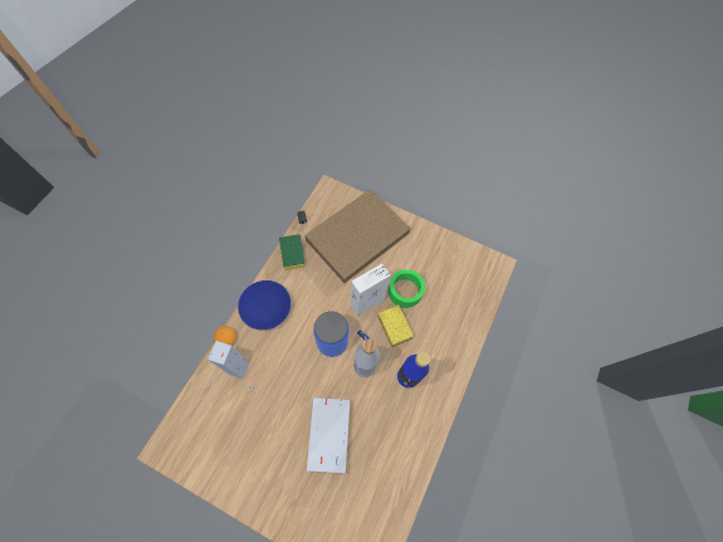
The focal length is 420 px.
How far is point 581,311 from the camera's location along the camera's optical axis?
1989 millimetres

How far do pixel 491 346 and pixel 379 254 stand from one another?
3.062ft

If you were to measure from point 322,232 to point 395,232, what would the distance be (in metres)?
0.217

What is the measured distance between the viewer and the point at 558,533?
1.616 meters

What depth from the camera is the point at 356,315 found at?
1.185 meters

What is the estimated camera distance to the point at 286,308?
116.4 cm

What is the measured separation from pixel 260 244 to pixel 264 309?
946 millimetres

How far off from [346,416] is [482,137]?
1888 millimetres

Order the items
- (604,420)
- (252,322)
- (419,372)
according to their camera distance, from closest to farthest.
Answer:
1. (419,372)
2. (252,322)
3. (604,420)

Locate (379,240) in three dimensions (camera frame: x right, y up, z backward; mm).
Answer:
(51, 89, -1243)

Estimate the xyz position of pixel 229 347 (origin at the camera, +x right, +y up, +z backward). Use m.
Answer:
(-0.296, -0.172, -0.936)

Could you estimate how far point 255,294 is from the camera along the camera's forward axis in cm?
118.4

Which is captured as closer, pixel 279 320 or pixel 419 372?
pixel 419 372

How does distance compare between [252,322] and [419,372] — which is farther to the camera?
[252,322]

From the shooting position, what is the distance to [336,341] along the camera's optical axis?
100.4 cm

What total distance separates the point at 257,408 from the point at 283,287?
32.5 cm

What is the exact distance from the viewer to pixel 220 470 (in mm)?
1012

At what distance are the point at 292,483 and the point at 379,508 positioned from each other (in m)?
0.216

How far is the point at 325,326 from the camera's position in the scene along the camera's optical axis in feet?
3.339

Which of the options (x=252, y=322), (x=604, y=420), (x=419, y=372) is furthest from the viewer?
(x=604, y=420)

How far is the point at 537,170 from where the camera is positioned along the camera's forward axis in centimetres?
230.9

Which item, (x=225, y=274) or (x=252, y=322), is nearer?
(x=252, y=322)

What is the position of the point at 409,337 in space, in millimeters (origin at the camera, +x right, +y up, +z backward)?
(128, -180, -1132)
